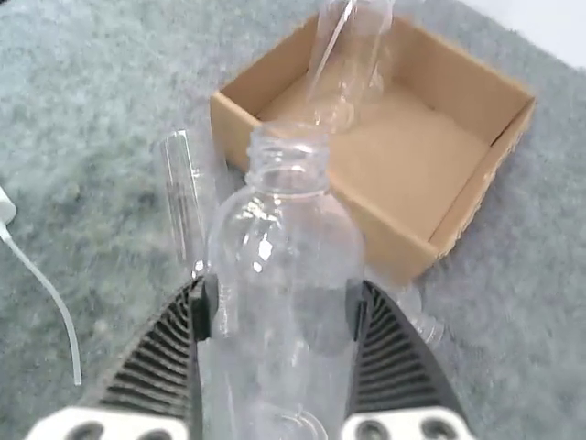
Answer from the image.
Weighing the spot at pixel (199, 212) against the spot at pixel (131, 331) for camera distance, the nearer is the spot at pixel (131, 331).
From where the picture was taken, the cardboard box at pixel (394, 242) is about 0.215 meters away.
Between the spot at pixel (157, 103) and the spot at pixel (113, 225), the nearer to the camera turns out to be the spot at pixel (113, 225).
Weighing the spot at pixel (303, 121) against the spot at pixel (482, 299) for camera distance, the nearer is the spot at pixel (482, 299).
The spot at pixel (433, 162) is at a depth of 0.306 meters.
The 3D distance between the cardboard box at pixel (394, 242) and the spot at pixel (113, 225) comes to 0.163 meters.
